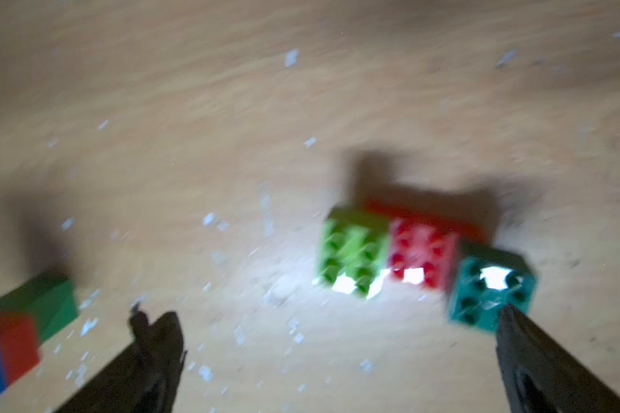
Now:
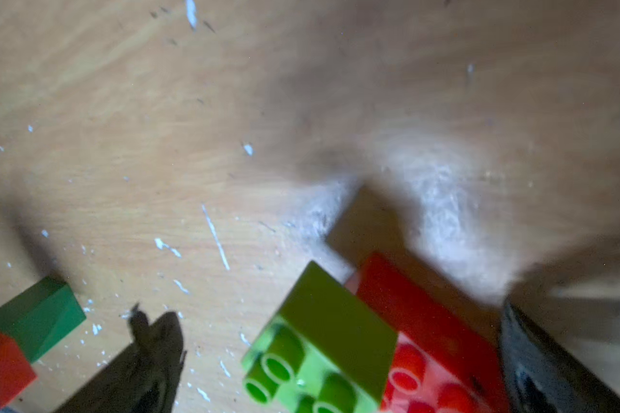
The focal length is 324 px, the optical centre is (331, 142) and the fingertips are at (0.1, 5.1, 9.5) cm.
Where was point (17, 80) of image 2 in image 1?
[108, 86]
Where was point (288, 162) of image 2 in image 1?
[339, 149]
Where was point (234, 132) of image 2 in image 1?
[303, 130]
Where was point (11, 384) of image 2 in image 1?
[22, 363]
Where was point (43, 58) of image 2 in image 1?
[147, 73]
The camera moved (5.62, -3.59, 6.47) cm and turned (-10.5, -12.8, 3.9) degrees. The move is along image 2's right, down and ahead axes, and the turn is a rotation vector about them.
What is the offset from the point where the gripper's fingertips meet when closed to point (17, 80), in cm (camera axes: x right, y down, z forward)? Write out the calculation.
In image 1: (108, 86)
Lens distortion: small
Without the rotation = (108, 86) rotated by (10.5, 12.8, -3.9) degrees = (190, 45)
Shift in x = 190 - 17 = 173 px
Pixels from centre = 190 - 331 = -141 px
Depth = (focal length × move right - pixels from centre × move ahead) / shift = (324 × 5.62 - (-141) × 6.47) / 173 = (1820.88 - (-912.27)) / 173 = 2733.15 / 173 = 15.8 cm
Right of the camera ≈ -15.4 cm
Down from the camera ≈ -2.9 cm
Offset = (right, down, depth) - fingertips = (-15.4, -2.9, 15.8) - (0.1, 5.1, 9.5) = (-15.5, -8.0, 6.3) cm
Between the fingers? no
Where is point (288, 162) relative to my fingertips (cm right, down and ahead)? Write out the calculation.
In image 1: (339, 149)
Lens distortion: small
Without the rotation = (339, 149) rotated by (10.5, 12.8, -3.9) degrees = (412, 85)
Shift in x = 412 - 288 = 124 px
Pixels from centre = 412 - 331 = 81 px
Depth = (focal length × move right - pixels from centre × move ahead) / shift = (324 × 5.62 - 81 × 6.47) / 124 = (1820.88 - 524.07) / 124 = 1296.81 / 124 = 10.5 cm
Right of the camera = (x - centre x) × depth / focal length = (288 - 331) × 10.5 / 324 = -1.4 cm
Down from the camera = (y - centre y) × depth / focal length = (162 - 142) × 10.5 / 324 = 0.6 cm
Offset = (right, down, depth) - fingertips = (-1.4, 0.6, 10.5) - (0.1, 5.1, 9.5) = (-1.5, -4.5, 1.0) cm
Between the fingers? no
